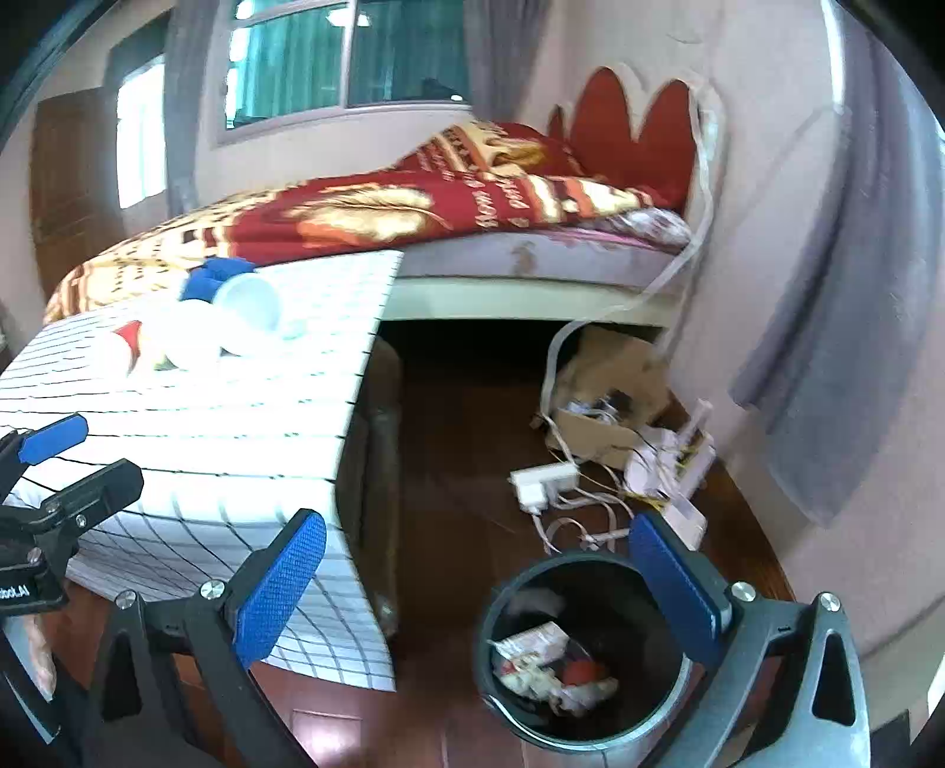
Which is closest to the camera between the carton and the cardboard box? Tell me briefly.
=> The carton is closer.
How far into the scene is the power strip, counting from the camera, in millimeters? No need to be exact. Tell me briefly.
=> 714 mm, roughly.
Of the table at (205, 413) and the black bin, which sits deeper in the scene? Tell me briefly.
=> Probably the black bin.
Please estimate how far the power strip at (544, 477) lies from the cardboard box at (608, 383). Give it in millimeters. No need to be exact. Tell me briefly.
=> Somewhere around 398 mm.
